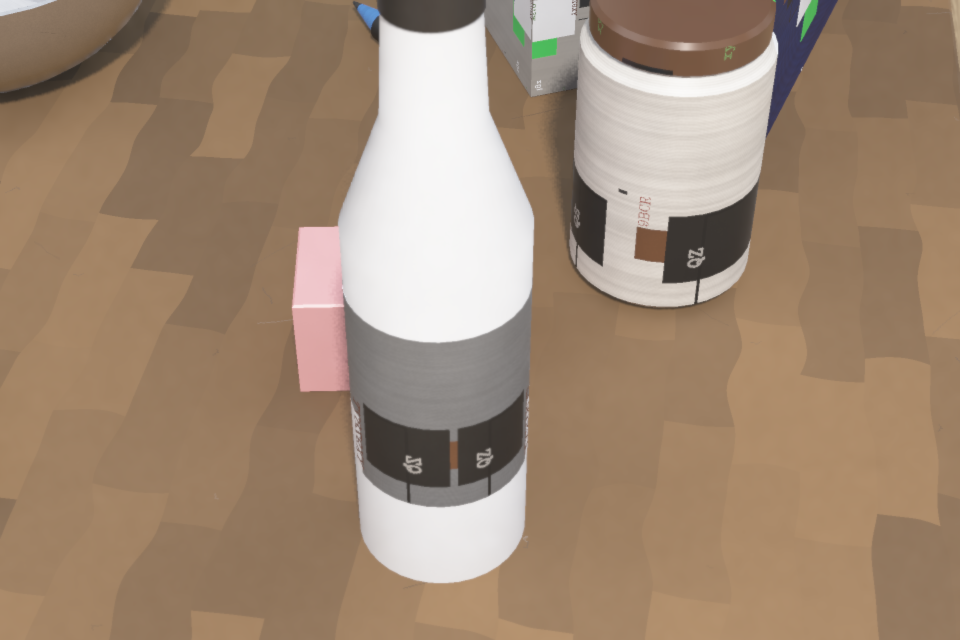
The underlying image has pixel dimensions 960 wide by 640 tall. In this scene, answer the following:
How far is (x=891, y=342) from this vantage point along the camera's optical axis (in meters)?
0.66

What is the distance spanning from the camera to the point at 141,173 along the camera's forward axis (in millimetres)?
739

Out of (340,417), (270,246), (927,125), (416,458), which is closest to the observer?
(416,458)

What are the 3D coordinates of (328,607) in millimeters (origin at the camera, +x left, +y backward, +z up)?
(52, -556, -99)

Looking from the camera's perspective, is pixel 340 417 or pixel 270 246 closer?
pixel 340 417

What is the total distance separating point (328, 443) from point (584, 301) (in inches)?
5.13

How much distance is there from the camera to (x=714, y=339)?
657mm

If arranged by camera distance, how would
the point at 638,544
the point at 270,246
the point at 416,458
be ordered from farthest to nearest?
the point at 270,246
the point at 638,544
the point at 416,458

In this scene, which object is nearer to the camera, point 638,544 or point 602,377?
point 638,544

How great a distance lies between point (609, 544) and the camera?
1.892ft

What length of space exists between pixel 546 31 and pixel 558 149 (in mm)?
58

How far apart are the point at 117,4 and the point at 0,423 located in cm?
22.6

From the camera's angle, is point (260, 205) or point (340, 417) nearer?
point (340, 417)

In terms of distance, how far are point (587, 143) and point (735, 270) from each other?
0.09 metres

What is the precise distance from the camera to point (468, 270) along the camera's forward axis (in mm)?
471

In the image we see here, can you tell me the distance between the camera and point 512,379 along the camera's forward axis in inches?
20.20

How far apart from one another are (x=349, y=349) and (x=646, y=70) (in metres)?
0.16

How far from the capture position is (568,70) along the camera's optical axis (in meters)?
0.78

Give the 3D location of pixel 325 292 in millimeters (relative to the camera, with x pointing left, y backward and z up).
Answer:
(58, -609, 10)

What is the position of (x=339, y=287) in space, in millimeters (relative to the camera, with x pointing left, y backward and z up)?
(53, -611, 12)

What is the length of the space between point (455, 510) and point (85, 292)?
0.733 feet

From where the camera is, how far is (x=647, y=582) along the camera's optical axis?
564mm

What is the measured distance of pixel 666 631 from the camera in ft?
1.80
